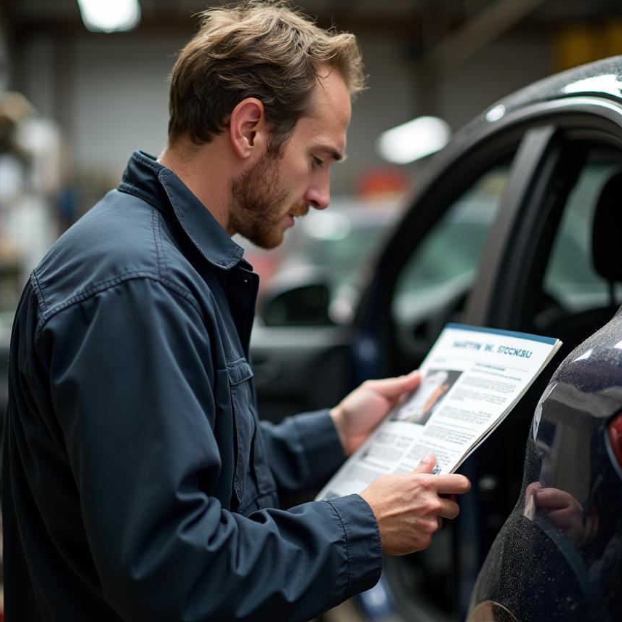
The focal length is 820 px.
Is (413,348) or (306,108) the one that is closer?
(306,108)

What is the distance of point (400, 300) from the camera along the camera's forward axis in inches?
144

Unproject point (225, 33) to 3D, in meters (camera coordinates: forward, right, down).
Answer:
(1.27, -0.13, -0.43)

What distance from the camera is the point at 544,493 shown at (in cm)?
103

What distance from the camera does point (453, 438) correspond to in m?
1.23

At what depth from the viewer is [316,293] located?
288 cm

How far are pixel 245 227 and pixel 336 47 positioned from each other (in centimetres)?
33

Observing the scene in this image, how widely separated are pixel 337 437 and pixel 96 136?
1048 centimetres

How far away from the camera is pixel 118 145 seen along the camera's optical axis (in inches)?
446

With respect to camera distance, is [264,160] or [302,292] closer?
[264,160]

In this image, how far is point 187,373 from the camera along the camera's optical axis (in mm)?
1031

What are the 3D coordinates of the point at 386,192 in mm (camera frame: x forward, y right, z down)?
(10477, 962, -1510)

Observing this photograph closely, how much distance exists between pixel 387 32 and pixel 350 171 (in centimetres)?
201

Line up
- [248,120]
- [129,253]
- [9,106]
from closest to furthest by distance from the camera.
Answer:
[129,253] < [248,120] < [9,106]

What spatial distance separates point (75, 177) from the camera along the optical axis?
35.7 feet

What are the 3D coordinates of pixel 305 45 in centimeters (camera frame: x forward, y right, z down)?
(130, -1, -42)

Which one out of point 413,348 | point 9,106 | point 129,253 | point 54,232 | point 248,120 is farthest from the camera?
point 54,232

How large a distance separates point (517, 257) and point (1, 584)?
3.16 meters

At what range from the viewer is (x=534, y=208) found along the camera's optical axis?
1.55 m

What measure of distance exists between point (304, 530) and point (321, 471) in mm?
527

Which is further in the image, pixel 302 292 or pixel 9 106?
pixel 9 106

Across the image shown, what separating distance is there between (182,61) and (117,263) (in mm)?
475

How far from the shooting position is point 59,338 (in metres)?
1.01
